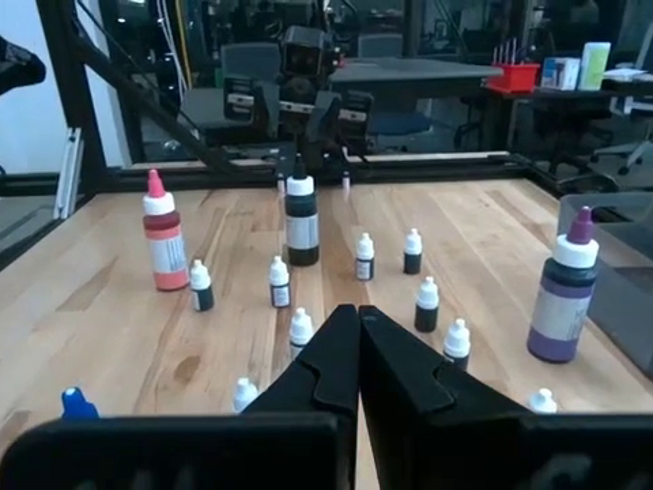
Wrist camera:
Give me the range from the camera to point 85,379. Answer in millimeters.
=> 320 mm.
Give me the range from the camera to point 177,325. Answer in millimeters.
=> 384 mm.
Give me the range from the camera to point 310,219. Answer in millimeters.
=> 464 mm.
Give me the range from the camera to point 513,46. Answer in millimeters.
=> 2566 mm.
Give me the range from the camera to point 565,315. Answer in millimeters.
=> 317 mm.
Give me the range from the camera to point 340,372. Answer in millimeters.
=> 70 mm.
